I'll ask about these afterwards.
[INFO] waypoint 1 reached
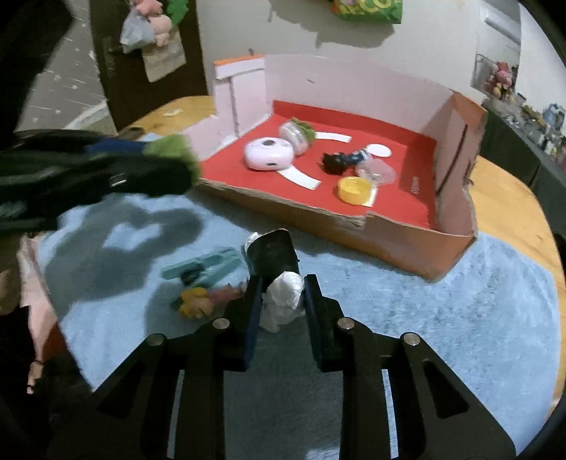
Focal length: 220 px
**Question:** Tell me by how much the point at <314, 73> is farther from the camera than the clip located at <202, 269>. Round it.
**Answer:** About 11 centimetres.

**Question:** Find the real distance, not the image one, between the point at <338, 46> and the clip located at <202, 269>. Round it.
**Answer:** 129 centimetres

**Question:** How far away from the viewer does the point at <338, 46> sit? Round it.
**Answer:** Looks like 86 centimetres.

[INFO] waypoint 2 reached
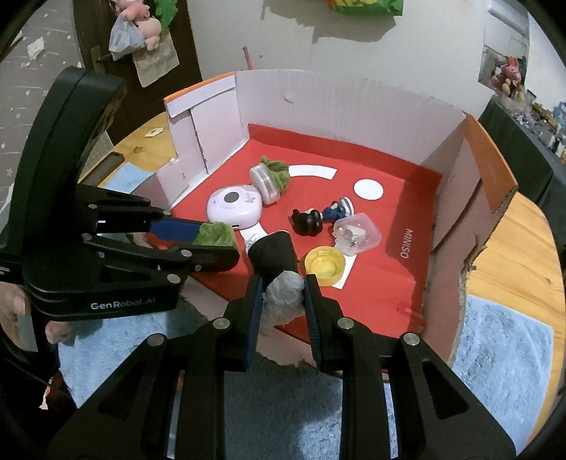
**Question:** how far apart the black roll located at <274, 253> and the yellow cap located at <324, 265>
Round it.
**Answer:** About 5 centimetres.

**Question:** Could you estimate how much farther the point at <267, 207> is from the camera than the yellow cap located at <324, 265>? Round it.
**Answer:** I'd say 5 centimetres.

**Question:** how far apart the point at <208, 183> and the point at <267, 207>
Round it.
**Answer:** Looks like 9 centimetres.

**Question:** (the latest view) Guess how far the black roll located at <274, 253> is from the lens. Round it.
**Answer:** The depth is 13 centimetres.

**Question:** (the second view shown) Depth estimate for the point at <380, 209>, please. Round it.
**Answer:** The depth is 20 centimetres.

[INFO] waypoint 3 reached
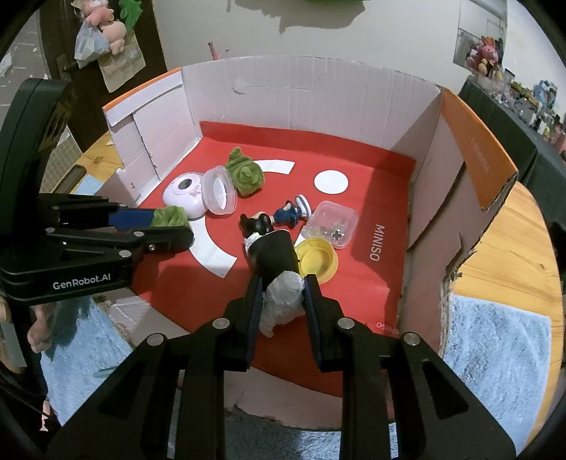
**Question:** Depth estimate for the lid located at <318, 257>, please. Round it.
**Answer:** About 14 centimetres.

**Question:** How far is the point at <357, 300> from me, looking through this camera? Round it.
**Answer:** That's 13 centimetres.

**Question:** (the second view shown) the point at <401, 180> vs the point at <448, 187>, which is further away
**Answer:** Probably the point at <401, 180>.

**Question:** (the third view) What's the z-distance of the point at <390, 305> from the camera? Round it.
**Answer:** Close to 12 centimetres.

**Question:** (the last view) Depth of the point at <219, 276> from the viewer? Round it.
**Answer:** Around 15 centimetres.

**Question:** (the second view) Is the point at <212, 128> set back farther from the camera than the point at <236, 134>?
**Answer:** no

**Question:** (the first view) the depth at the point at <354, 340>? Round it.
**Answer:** That's 7 centimetres.

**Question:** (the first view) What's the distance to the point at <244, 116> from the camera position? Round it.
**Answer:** It's about 28 centimetres away.

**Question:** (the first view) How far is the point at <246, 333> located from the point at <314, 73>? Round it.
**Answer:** Around 32 centimetres, point to point.

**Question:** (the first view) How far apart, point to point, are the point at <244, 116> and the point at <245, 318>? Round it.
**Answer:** Straight line: 28 centimetres.

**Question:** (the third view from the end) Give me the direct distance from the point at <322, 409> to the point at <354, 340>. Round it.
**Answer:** ~7 centimetres

